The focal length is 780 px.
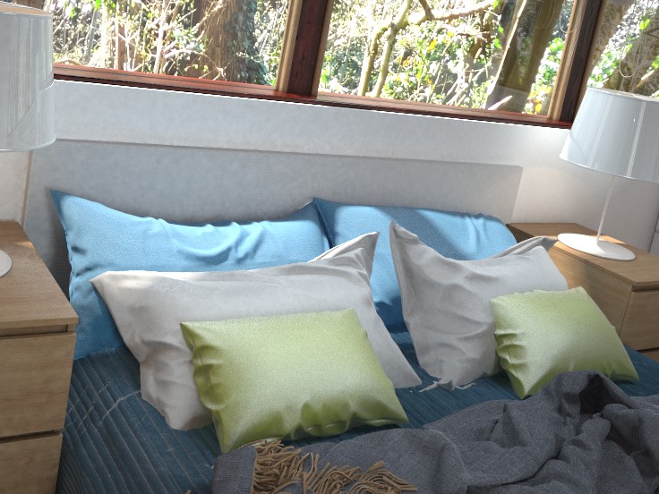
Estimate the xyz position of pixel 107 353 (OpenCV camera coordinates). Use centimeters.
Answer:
(-55, 26, 196)

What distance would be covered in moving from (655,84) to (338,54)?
1.79m

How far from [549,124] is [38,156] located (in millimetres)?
2024

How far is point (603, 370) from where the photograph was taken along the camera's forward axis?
2.30 metres

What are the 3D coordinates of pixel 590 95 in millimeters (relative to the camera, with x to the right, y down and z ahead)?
(947, -551, 2833)

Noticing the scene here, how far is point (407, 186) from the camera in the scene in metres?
2.79

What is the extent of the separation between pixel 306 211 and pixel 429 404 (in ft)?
2.47

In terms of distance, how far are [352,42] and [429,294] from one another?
3.09 ft

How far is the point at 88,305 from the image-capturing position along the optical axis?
1.92m

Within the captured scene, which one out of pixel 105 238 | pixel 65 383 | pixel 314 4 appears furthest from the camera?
pixel 314 4

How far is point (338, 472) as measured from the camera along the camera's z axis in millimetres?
1532

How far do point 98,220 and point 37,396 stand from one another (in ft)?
1.71

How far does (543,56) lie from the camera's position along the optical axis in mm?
3184

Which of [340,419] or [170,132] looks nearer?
[340,419]

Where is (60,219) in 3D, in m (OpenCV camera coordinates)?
(-0.70, -0.07, 2.01)

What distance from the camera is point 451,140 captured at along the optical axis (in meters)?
2.88

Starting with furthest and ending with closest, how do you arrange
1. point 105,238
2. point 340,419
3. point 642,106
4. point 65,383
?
point 642,106 > point 105,238 > point 340,419 > point 65,383

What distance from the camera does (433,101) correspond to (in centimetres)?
295

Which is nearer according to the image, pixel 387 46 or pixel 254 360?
pixel 254 360

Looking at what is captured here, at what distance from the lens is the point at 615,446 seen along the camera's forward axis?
1.73 meters

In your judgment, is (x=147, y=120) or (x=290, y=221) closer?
(x=147, y=120)

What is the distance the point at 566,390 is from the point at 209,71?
1378 mm

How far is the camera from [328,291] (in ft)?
6.72
